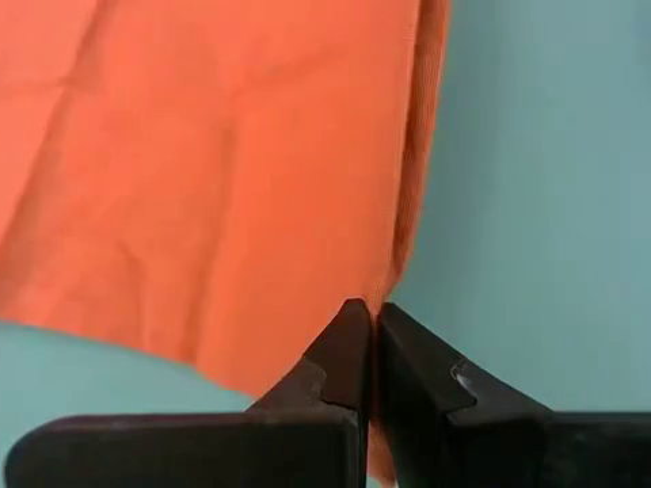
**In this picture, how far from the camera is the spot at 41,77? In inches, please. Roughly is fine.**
9 in

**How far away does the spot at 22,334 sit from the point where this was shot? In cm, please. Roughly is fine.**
21 cm

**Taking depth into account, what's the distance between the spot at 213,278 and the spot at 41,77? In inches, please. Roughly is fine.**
5 in

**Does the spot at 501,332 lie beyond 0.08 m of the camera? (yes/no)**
Yes

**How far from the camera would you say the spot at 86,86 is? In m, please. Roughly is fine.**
0.22 m

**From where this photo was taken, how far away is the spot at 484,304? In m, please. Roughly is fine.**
0.19 m

